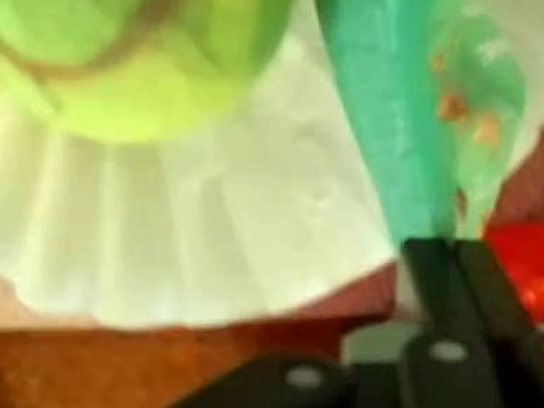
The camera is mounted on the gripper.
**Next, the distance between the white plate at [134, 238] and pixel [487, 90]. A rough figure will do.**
3 inches

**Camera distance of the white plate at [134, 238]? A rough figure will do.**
9 inches

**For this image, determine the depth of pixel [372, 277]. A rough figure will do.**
12 inches

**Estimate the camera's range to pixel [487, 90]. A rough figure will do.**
7 inches

